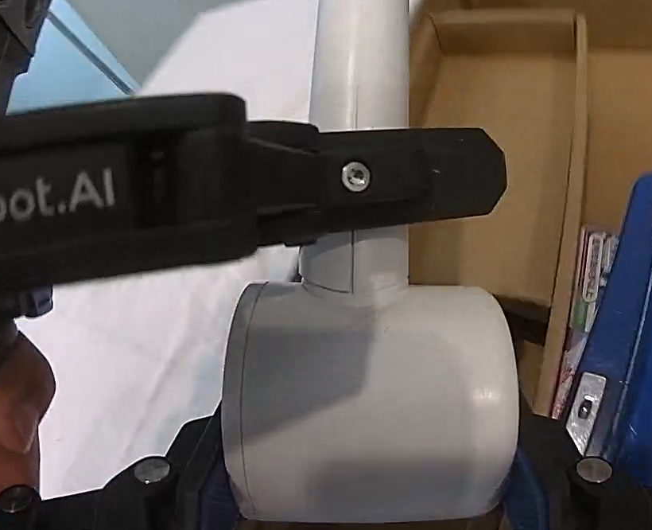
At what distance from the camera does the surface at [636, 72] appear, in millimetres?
245 millimetres.

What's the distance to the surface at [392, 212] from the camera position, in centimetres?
8.7 centimetres.

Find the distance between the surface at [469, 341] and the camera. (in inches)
3.7 inches.

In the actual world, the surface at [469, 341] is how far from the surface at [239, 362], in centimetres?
4.6 centimetres.

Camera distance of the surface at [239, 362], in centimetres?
9.5 centimetres.

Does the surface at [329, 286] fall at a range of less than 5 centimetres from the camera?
No.

